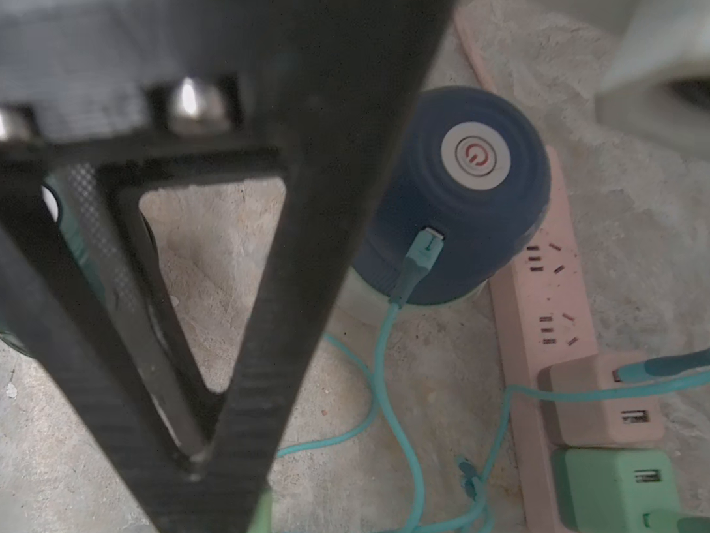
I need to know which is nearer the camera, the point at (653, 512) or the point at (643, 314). the point at (653, 512)
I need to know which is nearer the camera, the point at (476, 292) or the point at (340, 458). the point at (340, 458)
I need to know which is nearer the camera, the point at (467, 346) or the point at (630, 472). the point at (630, 472)
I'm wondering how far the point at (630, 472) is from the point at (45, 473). 30.7 cm
